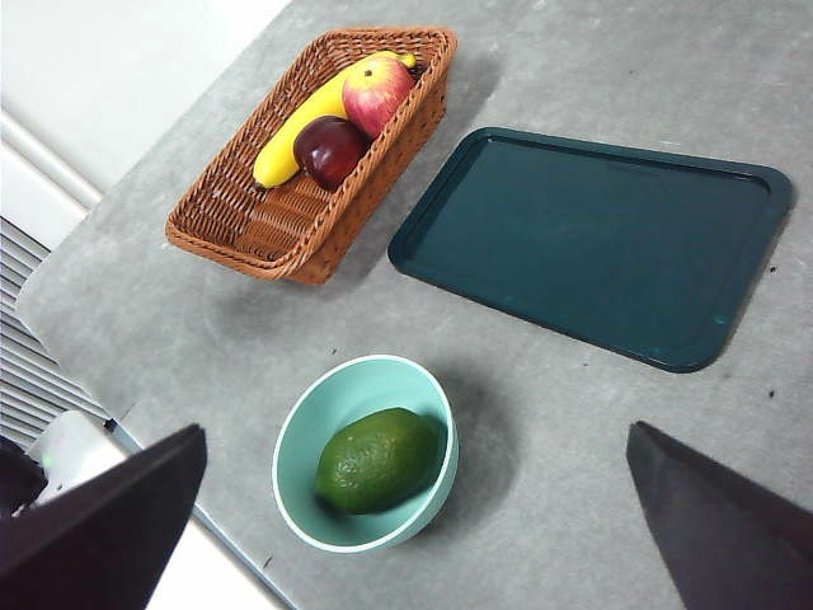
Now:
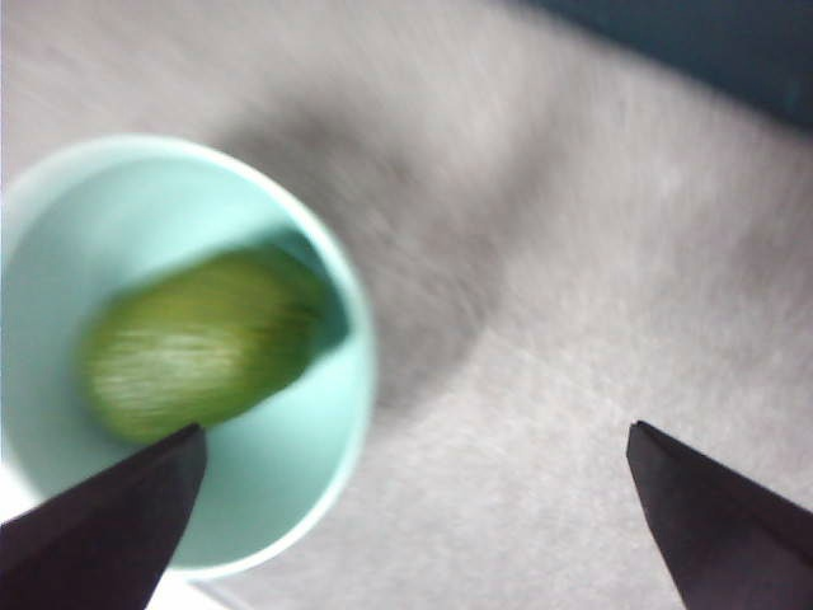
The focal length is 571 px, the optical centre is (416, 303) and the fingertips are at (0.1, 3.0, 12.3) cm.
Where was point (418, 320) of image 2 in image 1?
[484, 466]
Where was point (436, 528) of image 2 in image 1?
[489, 600]
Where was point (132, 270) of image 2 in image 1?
[351, 420]
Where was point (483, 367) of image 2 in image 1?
[520, 493]
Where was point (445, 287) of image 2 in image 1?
[499, 448]
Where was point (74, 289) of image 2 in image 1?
[325, 433]
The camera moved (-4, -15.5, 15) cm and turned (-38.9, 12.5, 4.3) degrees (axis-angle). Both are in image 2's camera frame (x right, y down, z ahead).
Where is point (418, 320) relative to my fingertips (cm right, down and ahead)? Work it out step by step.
Match in image 1: (484, 466)
Lens distortion: small
Without the rotation = (484, 466) rotated by (38.9, -12.5, -4.3) degrees = (351, 59)
Parallax in y = 59 - 320 = -261 px
Pixels from centre = 59 - 303 = -244 px
Depth = (focal length * move down - pixels from centre * move ahead) / parallax = (571 * (-15.5) - (-244) * 15) / (-261) = (-8850.5 - (-3660)) / (-261) = -5190.5 / (-261) = 19.9 cm
Right of the camera = (x - centre x) * depth / focal length = (418 - 416) * 19.9 / 571 = 0.1 cm
Down from the camera = (y - centre y) * depth / focal length = (320 - 303) * 19.9 / 571 = 0.6 cm
From the fingertips = (right, down, depth) - fingertips = (0.1, 0.6, 19.9) - (0.1, 3.0, 12.3) = (0.0, -2.4, 7.6) cm
Between the fingers? no
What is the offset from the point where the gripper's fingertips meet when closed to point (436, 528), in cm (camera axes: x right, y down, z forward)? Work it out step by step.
Match in image 1: (489, 600)
Lens distortion: small
Without the rotation = (489, 600) rotated by (38.9, -12.5, -4.3) degrees = (364, 185)
Parallax in y = 185 - 528 = -343 px
Pixels from centre = 185 - 303 = -118 px
Depth = (focal length * move down - pixels from centre * move ahead) / parallax = (571 * (-15.5) - (-118) * 15) / (-343) = (-8850.5 - (-1770)) / (-343) = -7080.5 / (-343) = 20.6 cm
Right of the camera = (x - centre x) * depth / focal length = (436 - 416) * 20.6 / 571 = 0.7 cm
Down from the camera = (y - centre y) * depth / focal length = (528 - 303) * 20.6 / 571 = 8.1 cm
From the fingertips = (right, down, depth) - fingertips = (0.7, 8.1, 20.6) - (0.1, 3.0, 12.3) = (0.6, 5.1, 8.3) cm
Between the fingers? no
